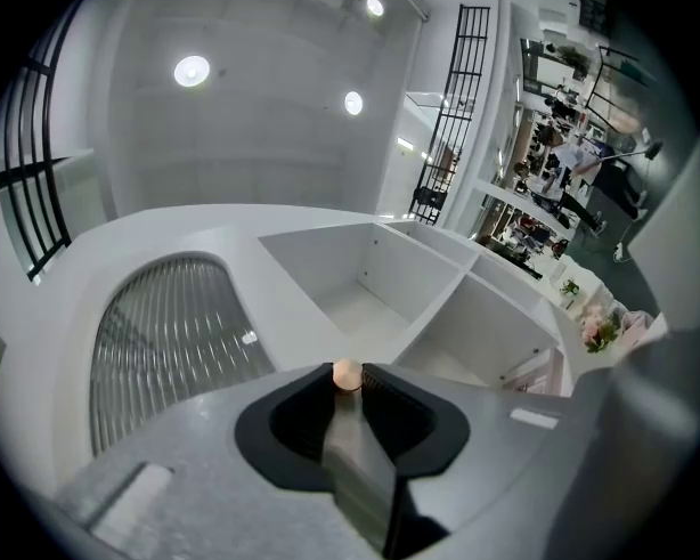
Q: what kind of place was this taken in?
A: it's a bright indoor space with white furniture and people in the background, like an office or workshop.
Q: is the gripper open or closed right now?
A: mostly closed, around something
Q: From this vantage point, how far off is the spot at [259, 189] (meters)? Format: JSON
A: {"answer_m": 3.52}
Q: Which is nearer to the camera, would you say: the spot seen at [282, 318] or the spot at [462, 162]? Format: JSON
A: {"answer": "spot seen at [282, 318]"}
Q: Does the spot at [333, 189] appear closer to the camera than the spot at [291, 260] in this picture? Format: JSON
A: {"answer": false}
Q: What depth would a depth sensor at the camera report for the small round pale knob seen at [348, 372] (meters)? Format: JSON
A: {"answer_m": 0.11}
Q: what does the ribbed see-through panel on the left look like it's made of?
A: it looks like ribbed clear glass or plastic.
